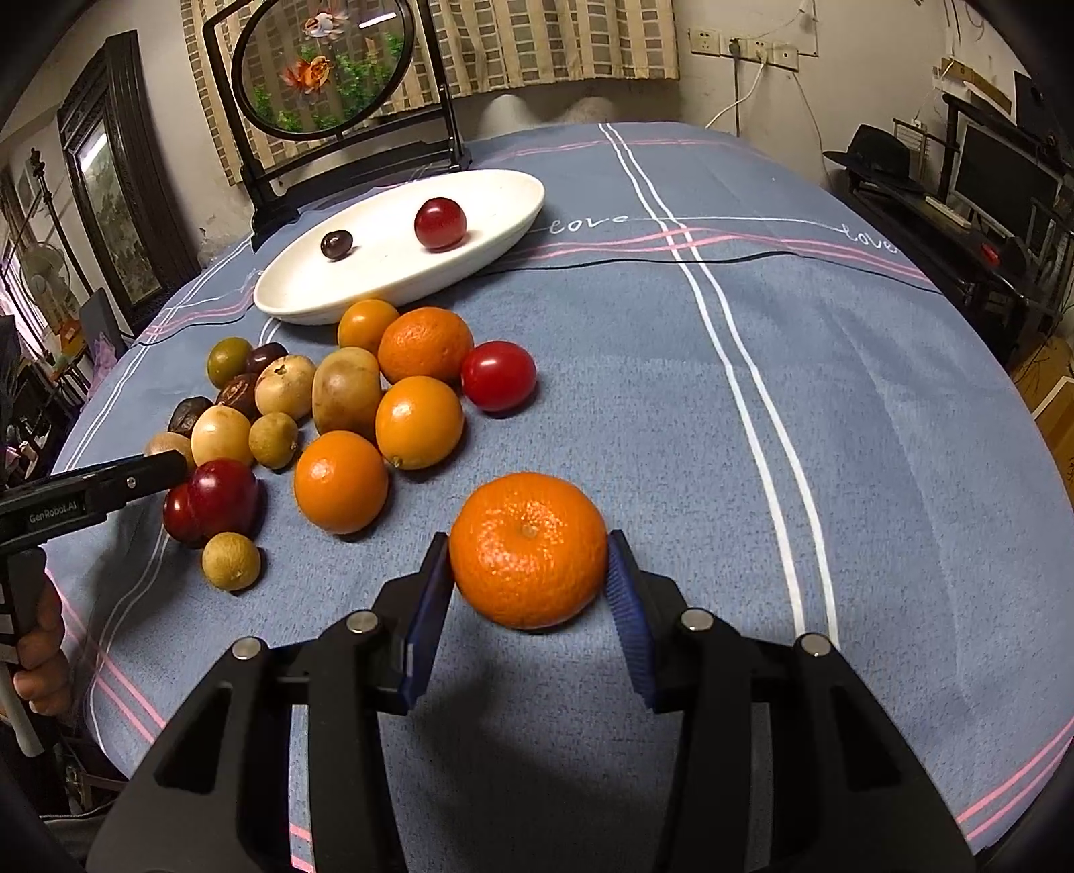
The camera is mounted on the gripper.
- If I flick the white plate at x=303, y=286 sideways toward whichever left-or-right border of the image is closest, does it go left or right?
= left
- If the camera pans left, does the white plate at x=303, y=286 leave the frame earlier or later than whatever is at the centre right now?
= later
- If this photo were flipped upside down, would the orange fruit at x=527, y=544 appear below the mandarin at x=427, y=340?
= no
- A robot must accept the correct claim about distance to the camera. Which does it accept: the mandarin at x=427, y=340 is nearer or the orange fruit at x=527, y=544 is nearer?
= the orange fruit is nearer
